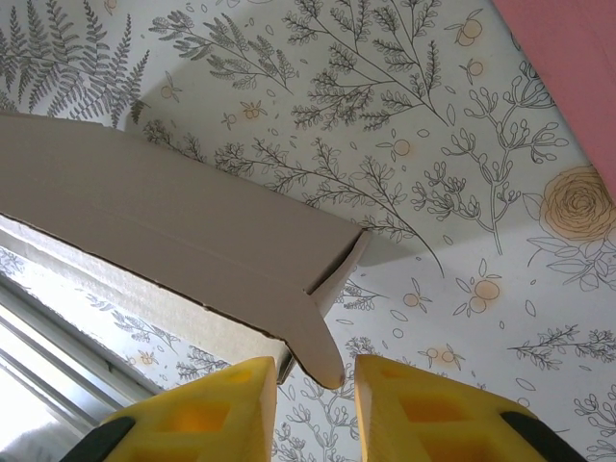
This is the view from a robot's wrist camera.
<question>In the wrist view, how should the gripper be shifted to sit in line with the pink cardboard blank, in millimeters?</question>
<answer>right: 119 and up: 81</answer>
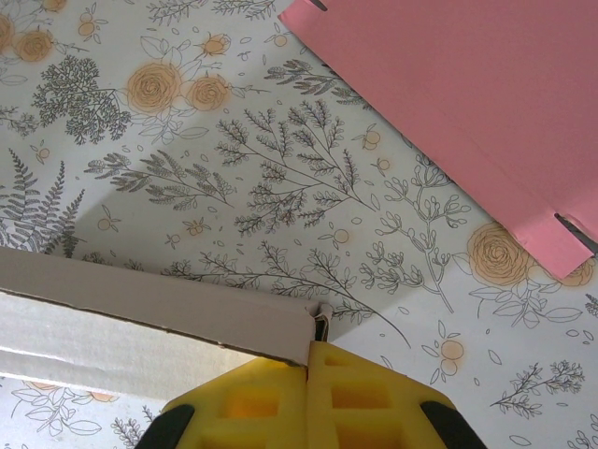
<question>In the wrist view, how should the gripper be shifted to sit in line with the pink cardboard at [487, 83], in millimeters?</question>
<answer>right: 115 and up: 56</answer>
